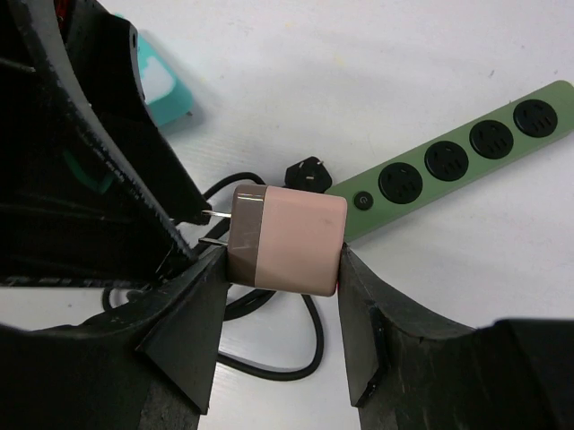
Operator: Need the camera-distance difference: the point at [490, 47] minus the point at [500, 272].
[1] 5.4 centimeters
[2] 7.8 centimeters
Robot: 1
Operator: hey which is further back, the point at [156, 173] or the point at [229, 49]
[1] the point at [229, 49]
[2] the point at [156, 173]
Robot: 1
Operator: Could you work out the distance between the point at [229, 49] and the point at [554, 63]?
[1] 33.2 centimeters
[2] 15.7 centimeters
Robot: 1
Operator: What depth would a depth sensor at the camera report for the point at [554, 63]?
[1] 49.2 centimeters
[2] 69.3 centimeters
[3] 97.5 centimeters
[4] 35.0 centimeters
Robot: 4
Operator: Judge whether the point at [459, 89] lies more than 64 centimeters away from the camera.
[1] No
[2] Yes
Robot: 1
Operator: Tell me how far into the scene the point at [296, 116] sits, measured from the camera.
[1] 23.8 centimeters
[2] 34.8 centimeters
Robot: 2
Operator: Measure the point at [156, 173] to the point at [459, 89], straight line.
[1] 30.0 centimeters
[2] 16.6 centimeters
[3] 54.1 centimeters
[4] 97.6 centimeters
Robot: 1
